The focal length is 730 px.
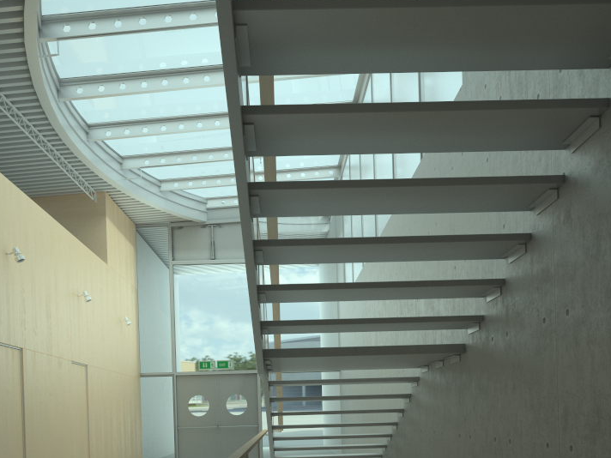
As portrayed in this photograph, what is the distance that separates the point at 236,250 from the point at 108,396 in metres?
5.32

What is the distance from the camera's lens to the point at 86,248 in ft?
42.4

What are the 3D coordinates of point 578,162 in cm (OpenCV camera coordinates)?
(124, -29, 352)

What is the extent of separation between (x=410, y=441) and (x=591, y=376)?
4686 mm

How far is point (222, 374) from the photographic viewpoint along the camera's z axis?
667 inches

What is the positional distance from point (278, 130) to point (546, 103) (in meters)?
1.12

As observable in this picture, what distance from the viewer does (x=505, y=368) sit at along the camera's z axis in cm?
445

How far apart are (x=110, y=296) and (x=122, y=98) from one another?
421 cm

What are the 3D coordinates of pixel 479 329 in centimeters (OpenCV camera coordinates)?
(121, 69, 507)

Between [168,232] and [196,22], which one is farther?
[168,232]

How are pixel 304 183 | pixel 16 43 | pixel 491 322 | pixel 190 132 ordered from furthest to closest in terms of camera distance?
pixel 190 132
pixel 16 43
pixel 491 322
pixel 304 183

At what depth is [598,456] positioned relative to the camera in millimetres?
3071

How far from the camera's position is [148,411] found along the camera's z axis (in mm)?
16637

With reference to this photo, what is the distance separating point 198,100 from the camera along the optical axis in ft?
40.5

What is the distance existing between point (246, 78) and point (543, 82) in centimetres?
164

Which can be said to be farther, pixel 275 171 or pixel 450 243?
pixel 275 171

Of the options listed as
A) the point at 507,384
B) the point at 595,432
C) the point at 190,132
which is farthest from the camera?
the point at 190,132

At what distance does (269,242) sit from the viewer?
13.3 feet

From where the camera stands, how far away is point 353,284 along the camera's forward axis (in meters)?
4.51

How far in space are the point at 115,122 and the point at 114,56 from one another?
7.64 ft

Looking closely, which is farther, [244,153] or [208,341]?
[208,341]

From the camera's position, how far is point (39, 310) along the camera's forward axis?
10066mm

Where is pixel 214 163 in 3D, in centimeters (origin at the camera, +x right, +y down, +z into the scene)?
(-182, -125, 1541)
